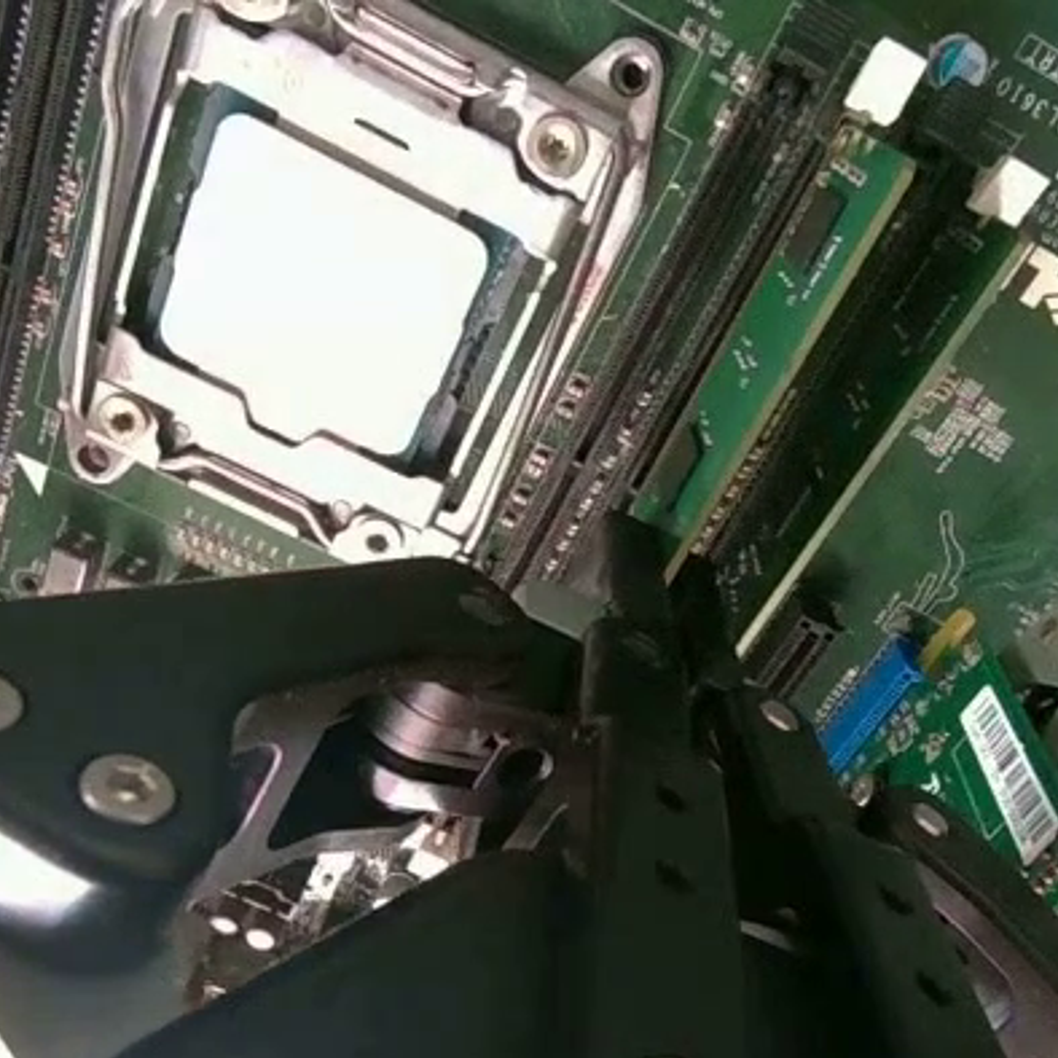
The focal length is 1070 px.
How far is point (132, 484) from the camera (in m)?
0.188
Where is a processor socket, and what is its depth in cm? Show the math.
Position in the image: (369, 221)
Endpoints: (104, 237), (594, 315)
Span in pixels = sqrt((594 - 104)^2 + (315 - 237)^2) = 496 px
Actual span: about 7.7 cm
Distance from the camera = focal length * actual span / span in pixels = 1070 * 7.7 / 496 = 16.6 cm
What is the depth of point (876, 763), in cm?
18.2
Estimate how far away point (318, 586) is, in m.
0.106
